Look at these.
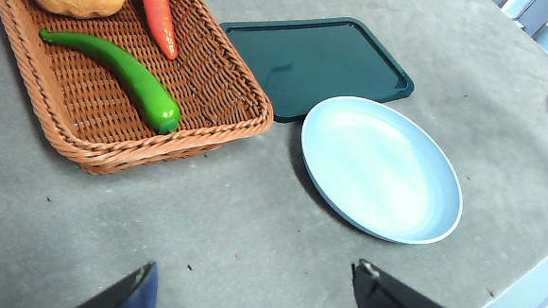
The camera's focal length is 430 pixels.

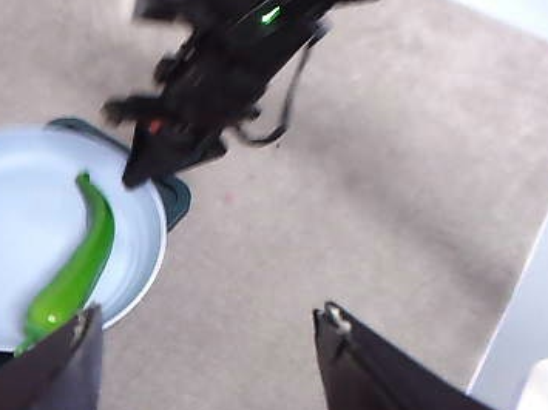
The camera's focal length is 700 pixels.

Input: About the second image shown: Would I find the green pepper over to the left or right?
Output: Left
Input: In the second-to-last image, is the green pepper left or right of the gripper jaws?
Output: Left
